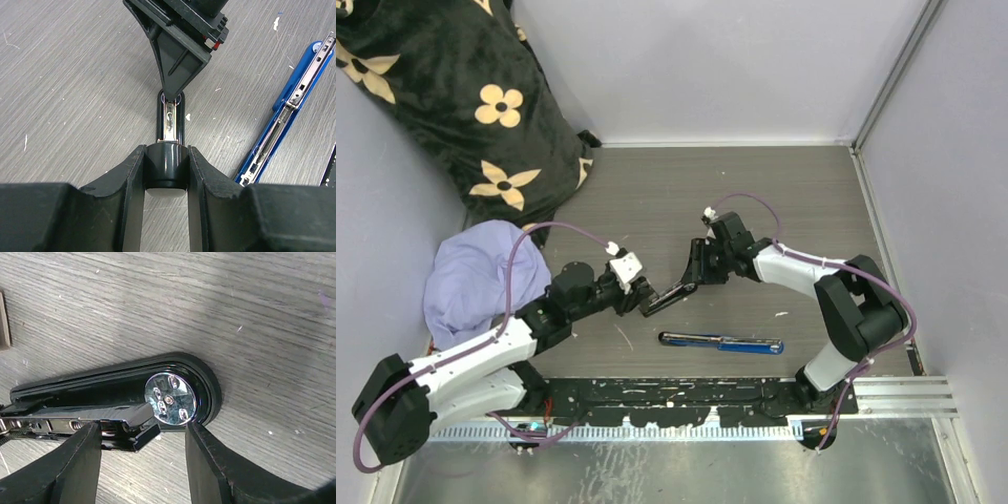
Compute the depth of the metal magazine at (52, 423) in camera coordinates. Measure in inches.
7.4 inches
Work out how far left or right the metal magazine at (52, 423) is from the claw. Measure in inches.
left 2.1 inches
